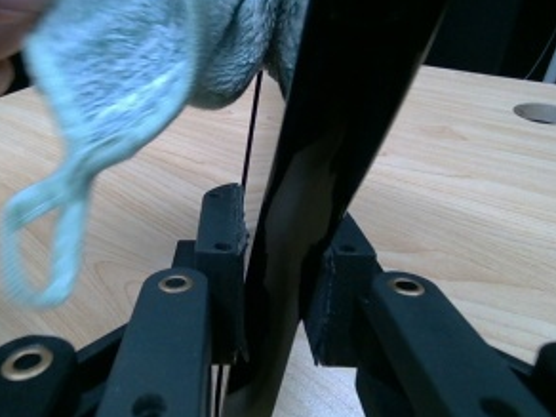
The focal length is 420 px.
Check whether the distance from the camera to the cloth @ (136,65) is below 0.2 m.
yes
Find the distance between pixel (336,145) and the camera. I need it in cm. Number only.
6.3
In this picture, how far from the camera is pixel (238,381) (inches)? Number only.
3.8
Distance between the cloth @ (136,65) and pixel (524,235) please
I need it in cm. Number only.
25.6
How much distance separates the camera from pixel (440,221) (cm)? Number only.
28.3
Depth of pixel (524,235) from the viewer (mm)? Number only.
272
